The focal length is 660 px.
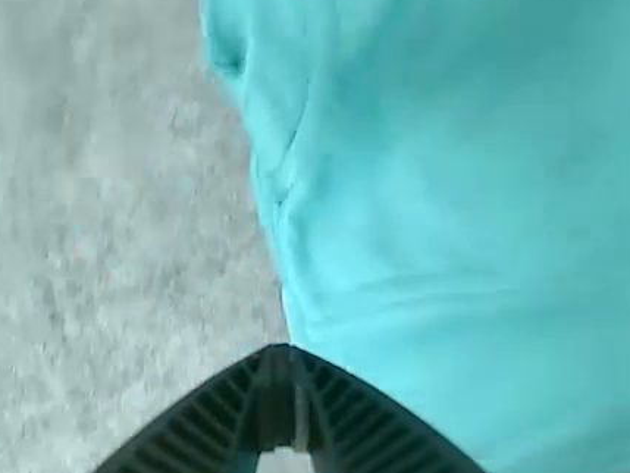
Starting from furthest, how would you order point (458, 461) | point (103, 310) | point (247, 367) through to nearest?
point (103, 310), point (247, 367), point (458, 461)

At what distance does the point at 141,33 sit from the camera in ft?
0.697

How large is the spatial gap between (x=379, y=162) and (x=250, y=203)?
0.147ft

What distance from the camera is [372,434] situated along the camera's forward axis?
0.335 feet

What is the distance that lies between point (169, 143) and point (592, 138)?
13.6 cm

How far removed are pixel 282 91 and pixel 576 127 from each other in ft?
0.309

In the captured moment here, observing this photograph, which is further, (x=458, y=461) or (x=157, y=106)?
(x=157, y=106)

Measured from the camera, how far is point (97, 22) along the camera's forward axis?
8.36 inches

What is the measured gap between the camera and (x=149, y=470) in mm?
93

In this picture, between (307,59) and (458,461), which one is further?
(307,59)

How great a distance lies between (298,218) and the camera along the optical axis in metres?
0.221

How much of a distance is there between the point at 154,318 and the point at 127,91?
0.076 metres

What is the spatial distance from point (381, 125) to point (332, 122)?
1.6 centimetres

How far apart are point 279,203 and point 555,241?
9.2cm

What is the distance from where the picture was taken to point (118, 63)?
0.214 meters

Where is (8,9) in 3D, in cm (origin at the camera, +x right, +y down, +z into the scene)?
(-9.6, -7.1, 21.3)

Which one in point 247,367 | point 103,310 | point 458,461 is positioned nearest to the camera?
point 458,461

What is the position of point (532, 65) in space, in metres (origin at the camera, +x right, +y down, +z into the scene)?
(0.068, -0.054, 0.208)

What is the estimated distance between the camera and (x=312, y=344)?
8.96 inches

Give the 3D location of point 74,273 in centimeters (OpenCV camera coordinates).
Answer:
(-8.2, 1.3, 22.7)

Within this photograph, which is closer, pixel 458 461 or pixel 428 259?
pixel 458 461

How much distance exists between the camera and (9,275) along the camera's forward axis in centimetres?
22.8

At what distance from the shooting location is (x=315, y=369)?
122mm
